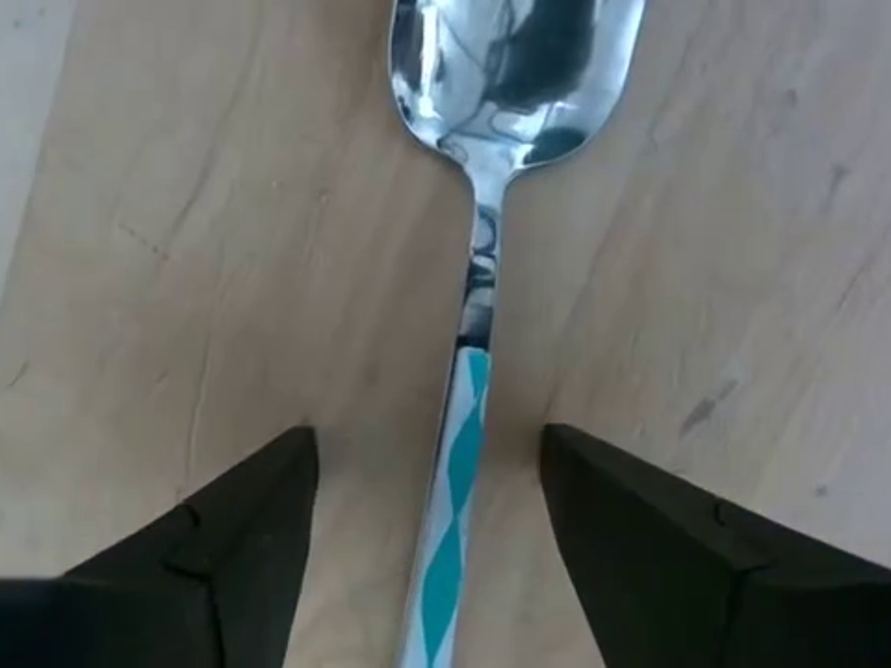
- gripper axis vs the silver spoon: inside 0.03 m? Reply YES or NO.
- NO.
